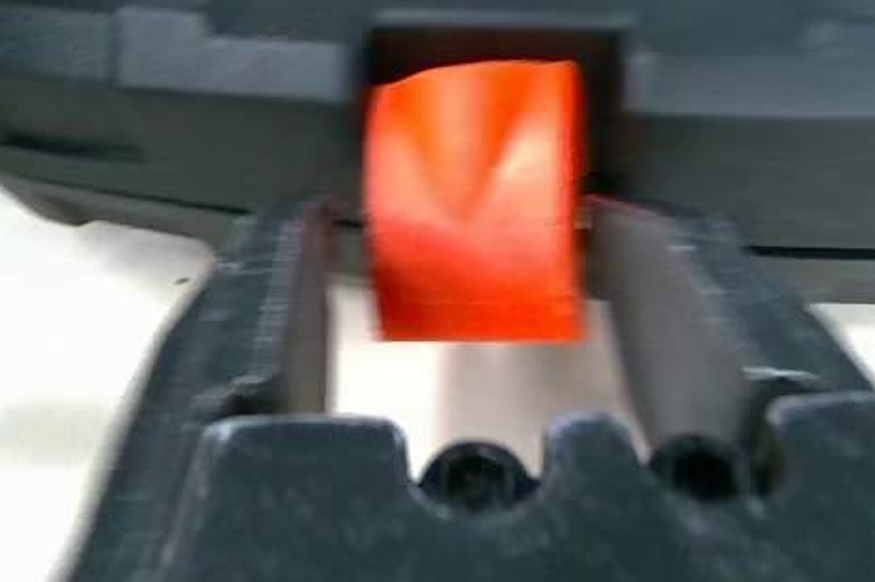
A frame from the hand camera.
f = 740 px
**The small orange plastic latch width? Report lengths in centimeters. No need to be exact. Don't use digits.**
three centimetres

